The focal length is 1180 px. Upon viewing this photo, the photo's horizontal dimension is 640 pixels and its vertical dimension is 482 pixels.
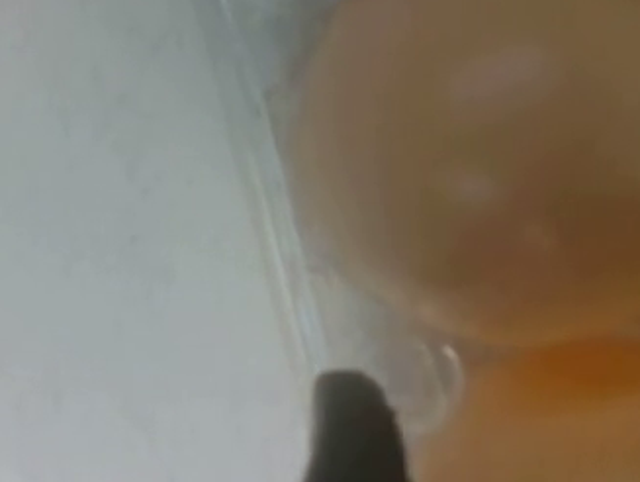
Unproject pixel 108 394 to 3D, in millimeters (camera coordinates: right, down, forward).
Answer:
(-28, 20, 155)

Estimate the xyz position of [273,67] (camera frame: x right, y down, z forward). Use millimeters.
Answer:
(-6, -23, 154)

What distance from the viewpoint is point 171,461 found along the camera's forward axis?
0.516 ft

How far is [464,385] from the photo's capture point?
5.84 inches

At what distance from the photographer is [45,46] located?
0.15 metres

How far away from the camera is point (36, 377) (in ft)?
0.50

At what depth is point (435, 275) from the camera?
0.13 m

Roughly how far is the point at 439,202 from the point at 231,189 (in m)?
0.03

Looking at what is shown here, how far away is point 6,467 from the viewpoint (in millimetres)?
153

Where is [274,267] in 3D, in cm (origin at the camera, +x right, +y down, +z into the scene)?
(-0.6, 0.4, 15.7)

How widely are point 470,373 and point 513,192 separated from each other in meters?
0.03

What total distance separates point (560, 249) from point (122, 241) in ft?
0.18

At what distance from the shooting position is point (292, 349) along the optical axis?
158mm

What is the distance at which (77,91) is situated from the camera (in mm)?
150

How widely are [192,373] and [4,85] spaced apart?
45 millimetres

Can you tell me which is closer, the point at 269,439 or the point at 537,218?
the point at 537,218

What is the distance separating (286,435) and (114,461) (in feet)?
0.08

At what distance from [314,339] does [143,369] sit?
0.02m

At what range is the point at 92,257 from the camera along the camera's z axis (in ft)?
0.50
